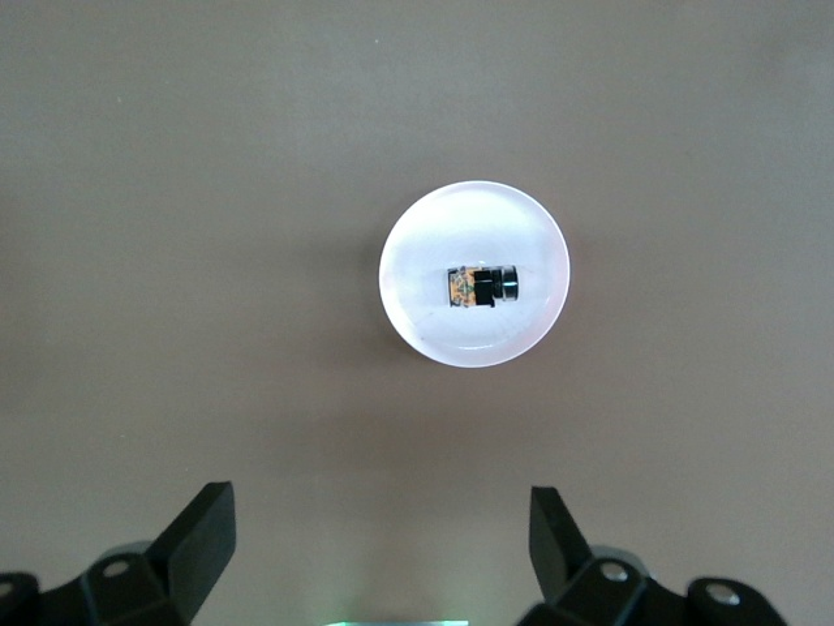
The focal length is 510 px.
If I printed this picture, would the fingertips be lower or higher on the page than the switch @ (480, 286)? Lower.
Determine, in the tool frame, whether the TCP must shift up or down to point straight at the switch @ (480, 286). Up.
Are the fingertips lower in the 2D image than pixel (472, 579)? No.
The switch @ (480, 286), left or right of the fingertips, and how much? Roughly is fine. 7 centimeters to the right.
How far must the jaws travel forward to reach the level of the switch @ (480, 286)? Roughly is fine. 32 centimeters.
